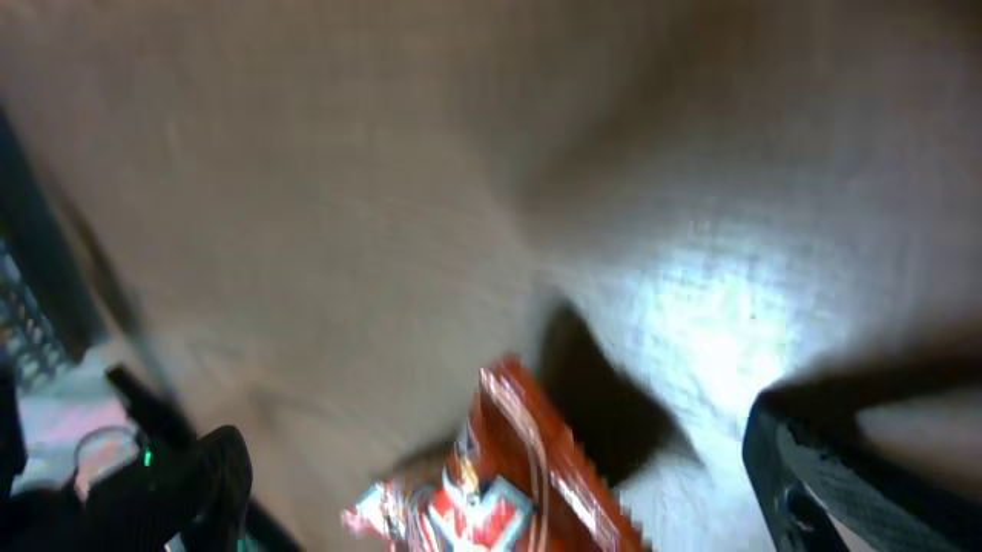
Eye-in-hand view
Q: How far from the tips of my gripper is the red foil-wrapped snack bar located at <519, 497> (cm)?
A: I'd put it at 1.7 centimeters.
